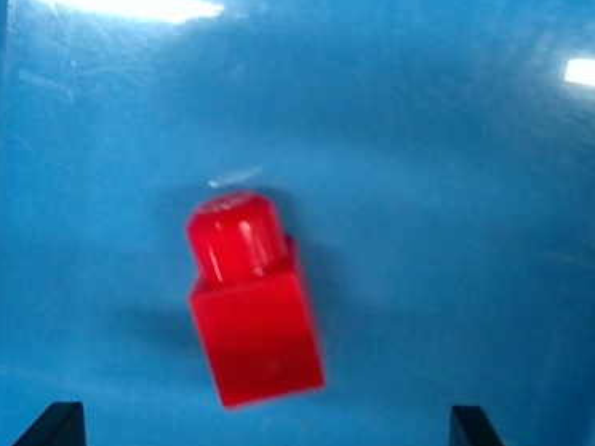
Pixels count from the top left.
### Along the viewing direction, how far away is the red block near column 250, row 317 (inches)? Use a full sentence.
The red block near column 250, row 317 appears at a camera distance of 6.8 inches.

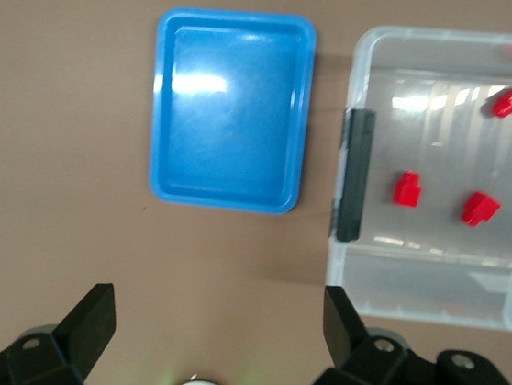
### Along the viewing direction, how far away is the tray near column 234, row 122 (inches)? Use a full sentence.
The tray near column 234, row 122 appears at a camera distance of 24.9 inches.

